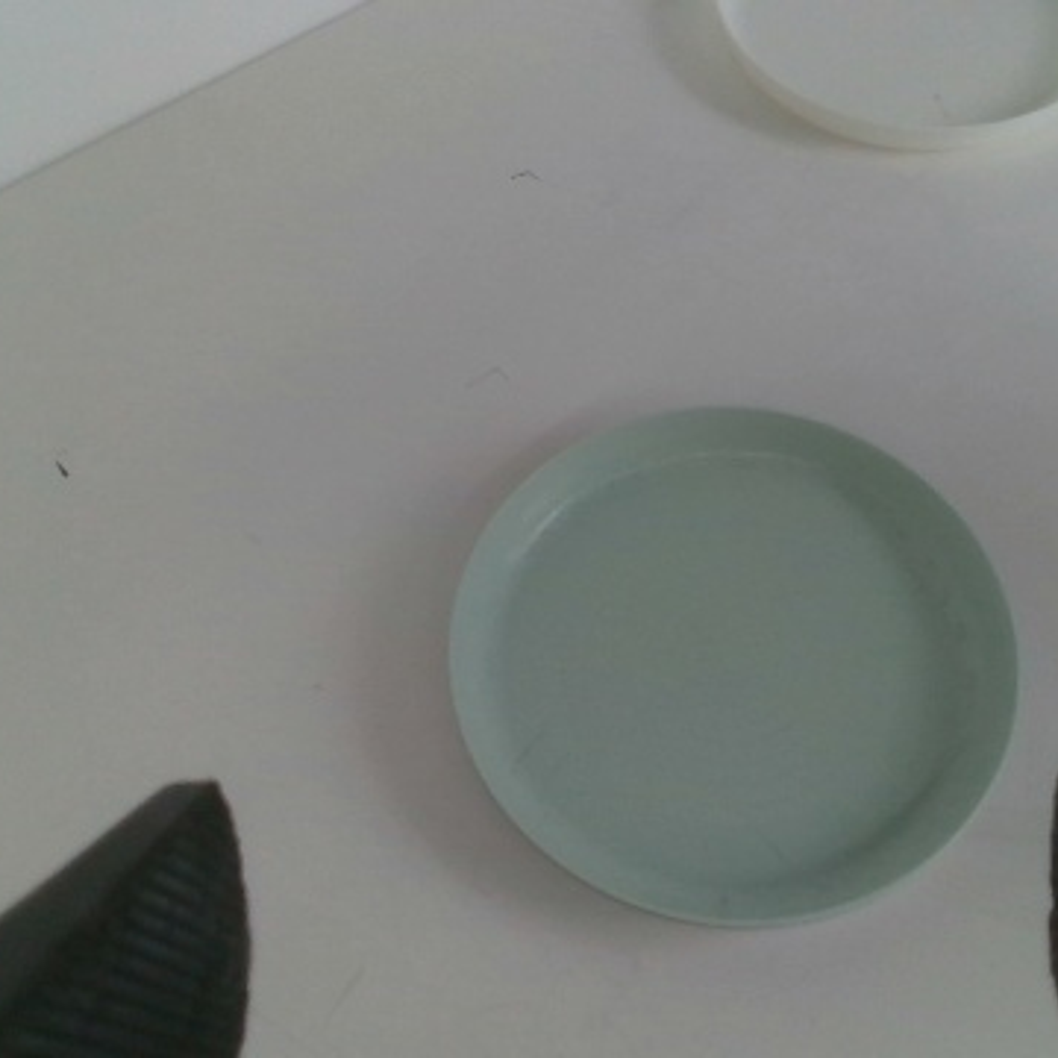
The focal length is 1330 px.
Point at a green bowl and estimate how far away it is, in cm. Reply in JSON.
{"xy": [736, 662], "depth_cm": 46.7}
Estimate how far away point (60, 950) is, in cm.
8.7
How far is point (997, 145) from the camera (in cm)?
62.3
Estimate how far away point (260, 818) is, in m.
0.441
